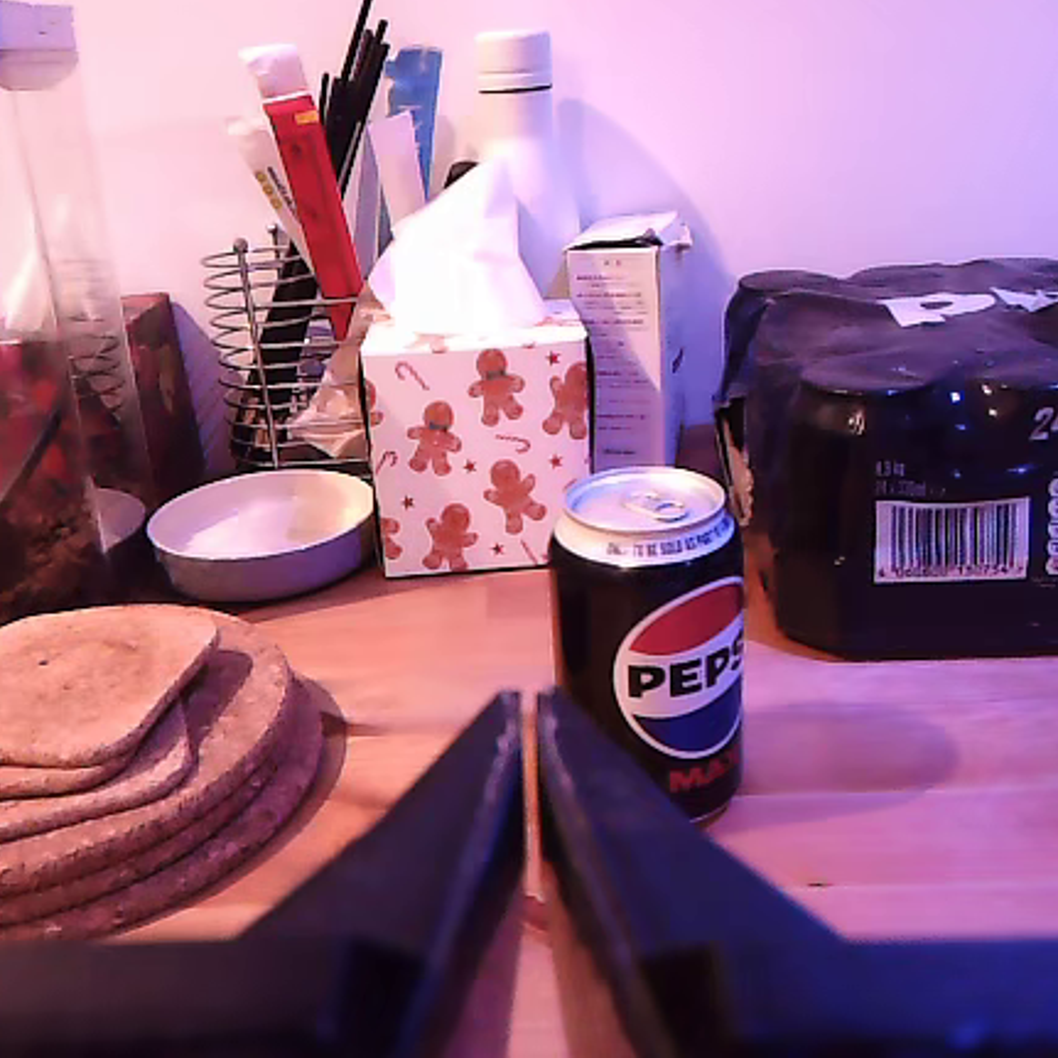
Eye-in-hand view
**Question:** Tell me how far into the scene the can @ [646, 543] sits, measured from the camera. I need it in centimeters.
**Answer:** 33.2 cm, roughly.

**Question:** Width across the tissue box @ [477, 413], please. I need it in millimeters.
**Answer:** Close to 106 mm.

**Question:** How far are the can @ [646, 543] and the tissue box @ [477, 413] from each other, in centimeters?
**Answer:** Roughly 22.0 cm in a straight line.

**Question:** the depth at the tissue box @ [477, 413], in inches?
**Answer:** Around 21.2 in.

